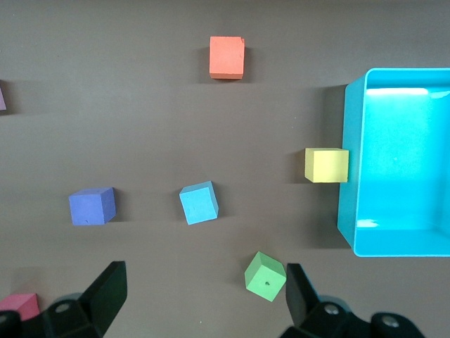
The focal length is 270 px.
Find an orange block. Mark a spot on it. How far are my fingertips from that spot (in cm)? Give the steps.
Where the fingertips would meet: at (208, 269), depth ~ 16.4 cm
Orange block: at (227, 49), depth ~ 46.5 cm
Ahead = object depth - fingertip depth = 46.5 - 16.4 = 30.1 cm
Right of the fingertips ~ 1.2 cm
Down from the fingertips ~ -26.6 cm
Distance = sqrt(ahead**2 + right**2 + down**2) = sqrt(30.1**2 + 1.2**2 + (-26.6)**2) = 40.2 cm
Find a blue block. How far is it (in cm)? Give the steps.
Pixel: (197, 197)
Opposite edges: (183, 207), (215, 199)
Size in the image = sqrt((215 - 183)**2 + (207 - 199)**2) = 33 px
Actual size ~ 6.2 cm
Distance = focal length * actual size / size in the image = 270 * 6.2 / 33 = 50.7 cm
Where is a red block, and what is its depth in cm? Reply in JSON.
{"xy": [24, 303], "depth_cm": 57.6}
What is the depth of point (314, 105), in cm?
53.9
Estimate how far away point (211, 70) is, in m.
0.478
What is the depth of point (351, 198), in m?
0.493
